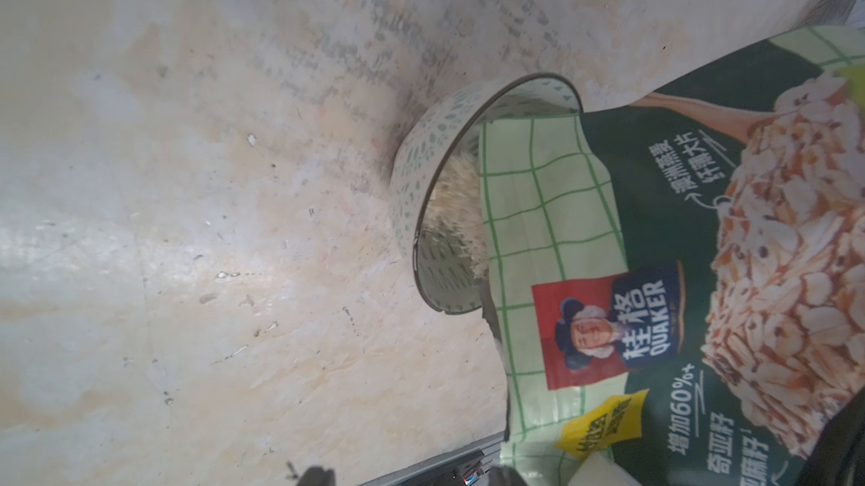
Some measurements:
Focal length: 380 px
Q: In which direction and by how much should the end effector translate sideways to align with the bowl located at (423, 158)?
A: 0.4 inches to the right
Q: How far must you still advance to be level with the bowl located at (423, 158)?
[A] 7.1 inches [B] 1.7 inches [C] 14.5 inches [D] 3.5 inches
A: D
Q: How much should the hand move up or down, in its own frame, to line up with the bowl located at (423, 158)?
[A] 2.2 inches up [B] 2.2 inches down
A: A
